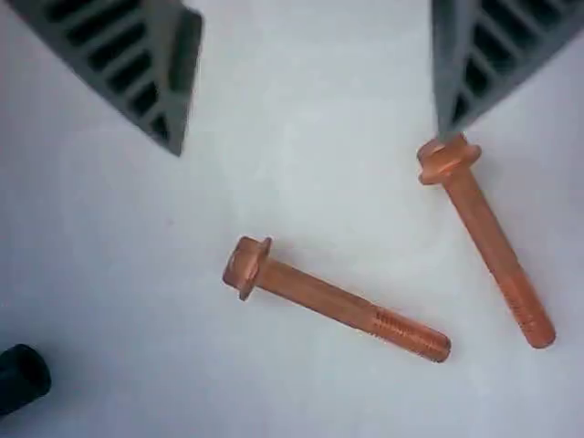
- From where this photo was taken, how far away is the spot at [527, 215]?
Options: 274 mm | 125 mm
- 274 mm
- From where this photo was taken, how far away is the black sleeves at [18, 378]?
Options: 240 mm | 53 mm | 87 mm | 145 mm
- 240 mm
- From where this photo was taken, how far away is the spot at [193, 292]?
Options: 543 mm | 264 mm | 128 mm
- 264 mm
